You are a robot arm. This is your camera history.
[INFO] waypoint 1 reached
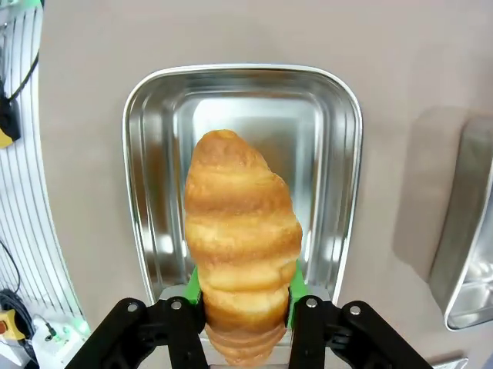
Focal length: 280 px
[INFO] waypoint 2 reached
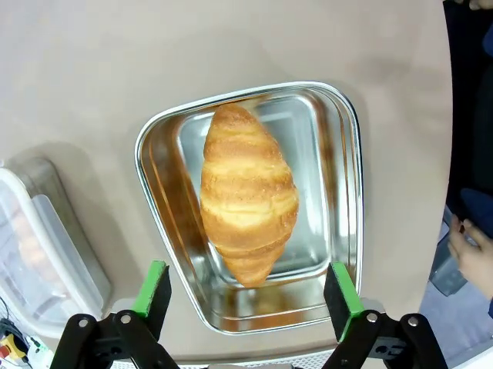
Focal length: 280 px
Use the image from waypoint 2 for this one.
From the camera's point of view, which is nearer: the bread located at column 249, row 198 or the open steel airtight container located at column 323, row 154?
the bread
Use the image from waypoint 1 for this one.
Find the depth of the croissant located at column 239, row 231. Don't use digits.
four inches
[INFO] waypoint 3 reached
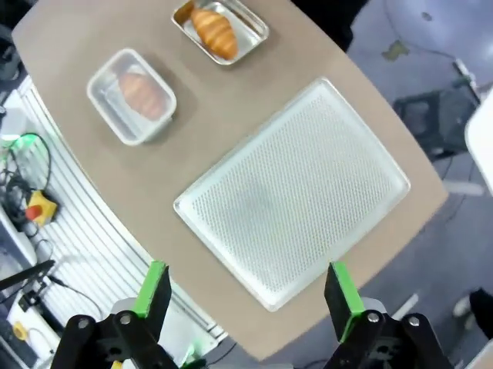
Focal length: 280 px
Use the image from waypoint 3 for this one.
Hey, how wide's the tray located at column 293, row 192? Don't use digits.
sixteen inches
